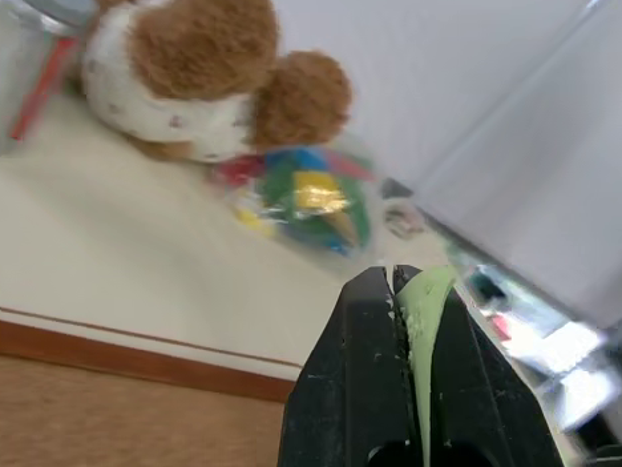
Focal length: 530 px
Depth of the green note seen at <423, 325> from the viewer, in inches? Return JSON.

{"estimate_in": 3}

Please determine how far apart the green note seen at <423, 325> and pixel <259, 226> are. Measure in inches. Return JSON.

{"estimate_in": 15}

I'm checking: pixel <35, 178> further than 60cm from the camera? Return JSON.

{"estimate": false}

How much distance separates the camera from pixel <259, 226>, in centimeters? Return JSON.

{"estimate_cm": 46}

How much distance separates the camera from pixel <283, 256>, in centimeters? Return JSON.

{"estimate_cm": 47}

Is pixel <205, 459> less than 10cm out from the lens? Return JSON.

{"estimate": false}

